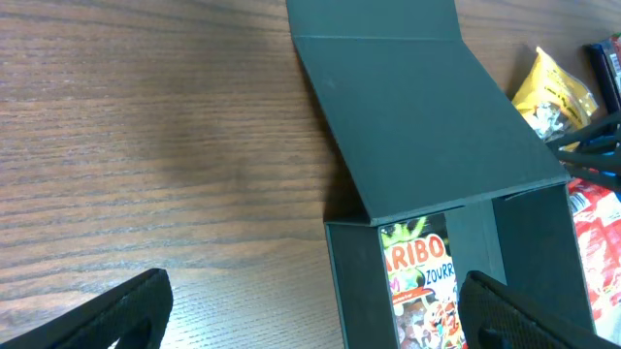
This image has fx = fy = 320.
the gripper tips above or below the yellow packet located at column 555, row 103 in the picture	below
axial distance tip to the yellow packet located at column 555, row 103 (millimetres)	283
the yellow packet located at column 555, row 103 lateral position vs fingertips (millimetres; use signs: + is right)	+274
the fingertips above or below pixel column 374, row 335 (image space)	above
